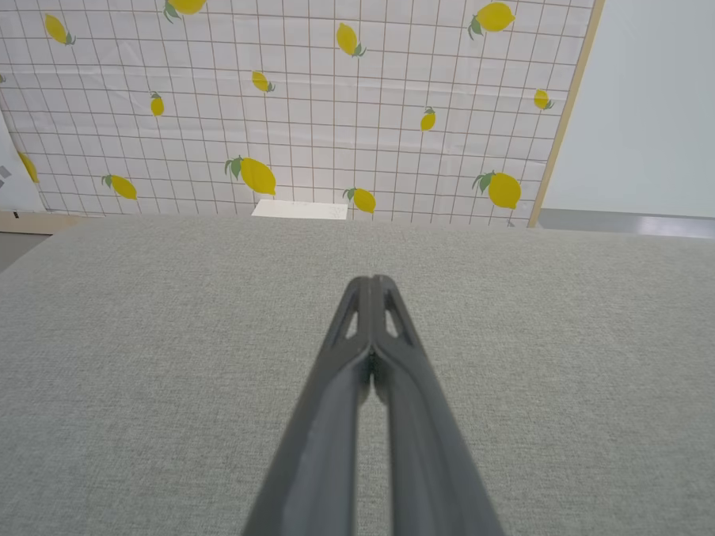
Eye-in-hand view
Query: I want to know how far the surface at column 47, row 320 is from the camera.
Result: Approximately 0.291 meters.
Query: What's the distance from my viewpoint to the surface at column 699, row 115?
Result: Approximately 0.985 meters.
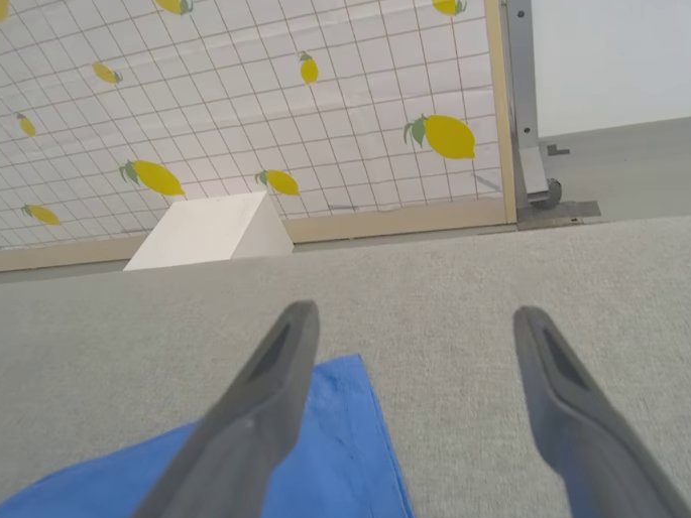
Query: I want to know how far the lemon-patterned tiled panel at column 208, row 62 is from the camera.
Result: Approximately 0.867 meters.
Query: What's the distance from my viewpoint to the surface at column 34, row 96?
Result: Approximately 0.986 meters.
